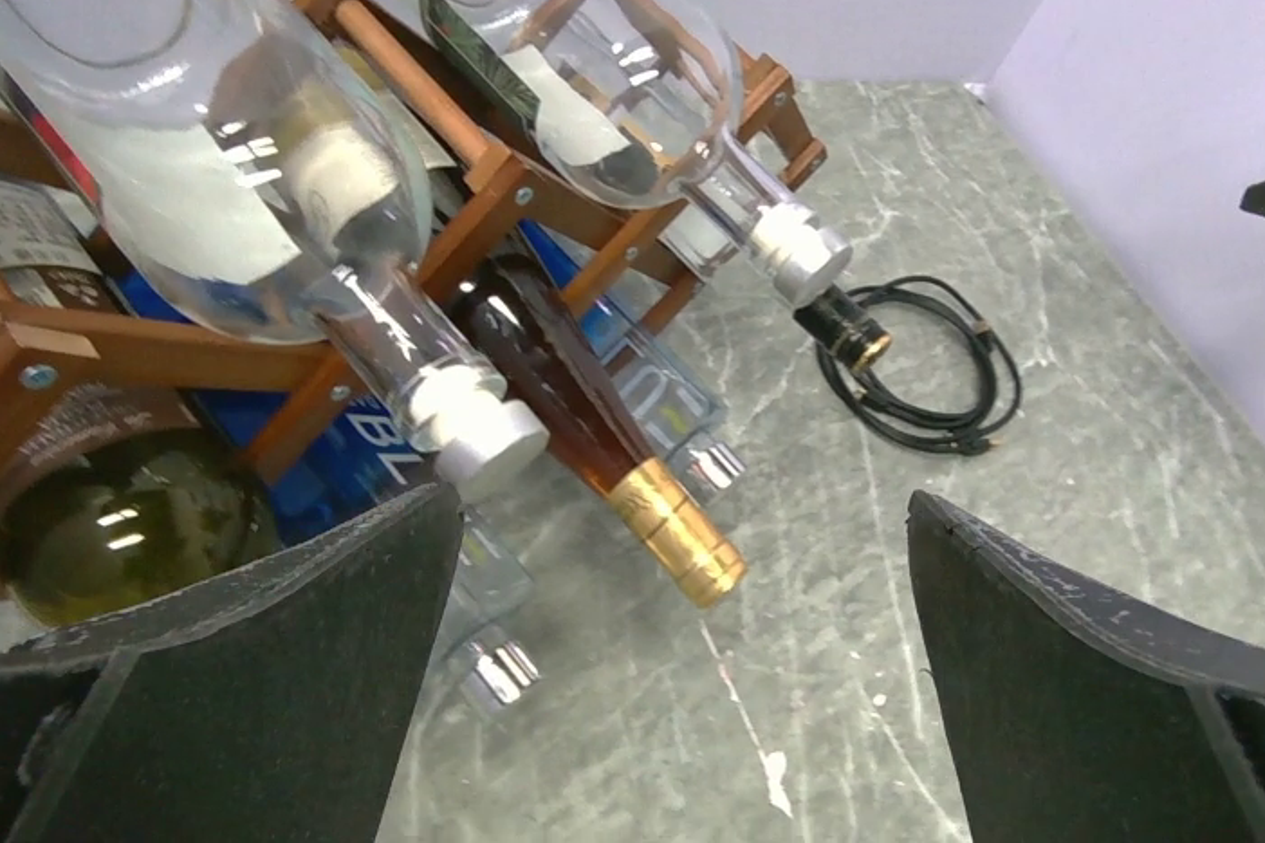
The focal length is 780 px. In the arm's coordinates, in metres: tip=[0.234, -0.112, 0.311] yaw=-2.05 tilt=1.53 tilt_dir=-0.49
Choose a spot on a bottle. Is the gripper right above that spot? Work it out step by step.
Bottle: pixel (509, 311)
Where the gripper would land: (509, 796)
Error right in the picture ≈ -0.044 m
Error up in the picture ≈ 0.162 m
Picture right, in the arm's axes = (cos(yaw), sin(yaw)) = (cos(-2.05), sin(-2.05)) = (-0.461, -0.887)
Picture up, in the arm's axes = (-sin(yaw), cos(yaw)) = (0.887, -0.461)
Move = error right · picture right + error up · picture up = -0.044 · (-0.461, -0.887) + 0.162 · (0.887, -0.461) = (0.164, -0.036) m
Target = tip + move = (0.234, -0.112) + (0.164, -0.036) = (0.398, -0.148) m
Length of the move = √(0.164² + (-0.036)²) = 0.168 m
Lined up (within 0.02 m)? 0.168 ≥ 0.02, so no
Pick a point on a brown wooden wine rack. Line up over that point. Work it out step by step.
Brown wooden wine rack: pixel (110, 347)
Where the gripper would land: (509, 796)
Error right in the picture ≈ -0.146 m
Error up in the picture ≈ 0.069 m
Picture right, in the arm's axes = (cos(yaw), sin(yaw)) = (cos(-2.05), sin(-2.05)) = (-0.461, -0.887)
Picture up, in the arm's axes = (-sin(yaw), cos(yaw)) = (0.887, -0.461)
Move = error right · picture right + error up · picture up = -0.146 · (-0.461, -0.887) + 0.069 · (0.887, -0.461) = (0.129, 0.098) m
Target = tip + move = (0.234, -0.112) + (0.129, 0.098) = (0.363, -0.014) m
Length of the move = √(0.129² + 0.098²) = 0.162 m
Lined up already (within 0.02 m)? 0.162 ≥ 0.02, so no
